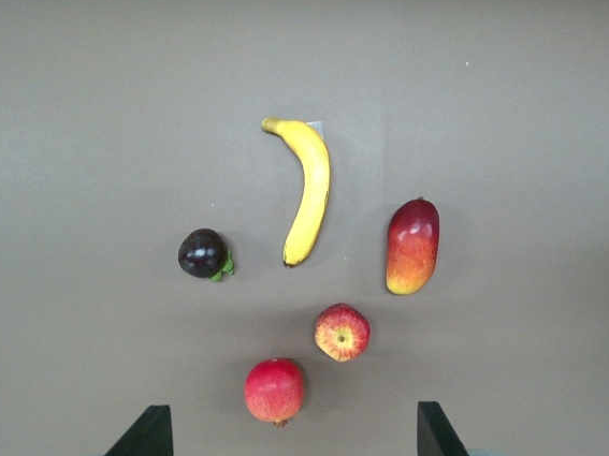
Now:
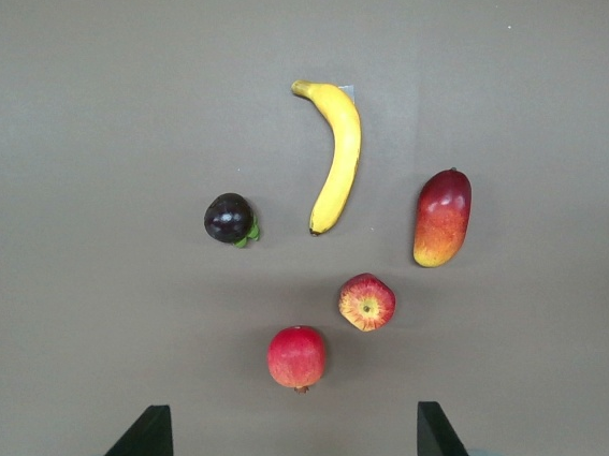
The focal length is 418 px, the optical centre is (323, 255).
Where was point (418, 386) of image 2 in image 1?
[397, 415]
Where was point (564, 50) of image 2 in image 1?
[519, 85]
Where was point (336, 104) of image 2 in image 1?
[305, 140]
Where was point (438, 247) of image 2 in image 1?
[410, 275]
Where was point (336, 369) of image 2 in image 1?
[315, 401]
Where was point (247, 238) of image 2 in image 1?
[222, 272]
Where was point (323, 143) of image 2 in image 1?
[294, 177]
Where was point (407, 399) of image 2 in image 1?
[388, 428]
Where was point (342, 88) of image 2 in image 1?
[310, 124]
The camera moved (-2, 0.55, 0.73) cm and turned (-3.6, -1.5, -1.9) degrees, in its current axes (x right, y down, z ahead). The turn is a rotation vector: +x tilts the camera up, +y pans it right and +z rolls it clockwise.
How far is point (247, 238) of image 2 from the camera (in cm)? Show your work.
Same point in image 1: (222, 272)
Lens distortion: small
Without the rotation = (222, 272) rotated by (3.6, 1.5, 1.9) degrees = (233, 243)
Shift in x = 233 − 247 = -14 px
Pixels from centre = 233 − 323 = -90 px
Depth = (focal length × move right − pixels from centre × move ahead) / shift = (418 × (-2) − (-90) × 0.73) / (-14) = (-836 − (-65.7)) / (-14) = -770.3 / (-14) = 55.0 cm
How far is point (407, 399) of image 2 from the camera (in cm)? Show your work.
Same point in image 1: (388, 428)
Lens distortion: small
Without the rotation = (388, 428) rotated by (3.6, 1.5, 1.9) degrees = (392, 401)
Shift in x = 392 − 407 = -15 px
Pixels from centre = 392 − 323 = 69 px
Depth = (focal length × move right − pixels from centre × move ahead) / shift = (418 × (-2) − 69 × 0.73) / (-15) = (-836 − 50.37) / (-15) = -886.37 / (-15) = 59.1 cm
